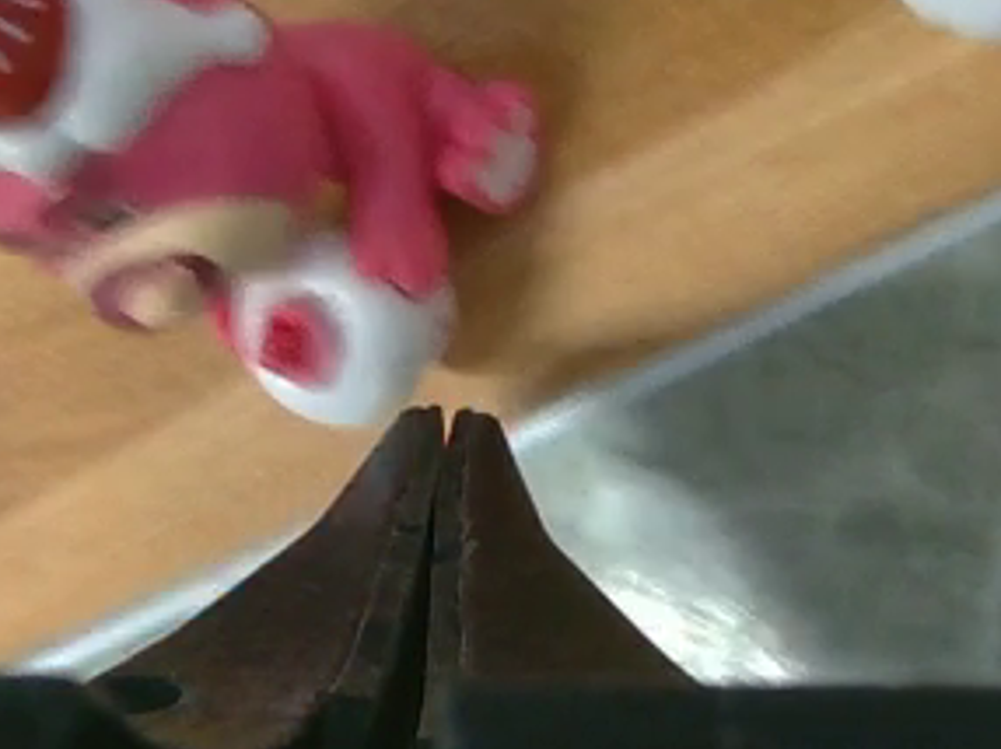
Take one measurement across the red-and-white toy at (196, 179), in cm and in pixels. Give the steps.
Physical size ≈ 3.3 cm
Edges: (123, 328), (273, 23)
Size in the image = sqrt((273 - 123)^2 + (328 - 23)^2) = 340 px
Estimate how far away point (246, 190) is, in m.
0.127
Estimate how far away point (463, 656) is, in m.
0.083
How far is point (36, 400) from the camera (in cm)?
21.0
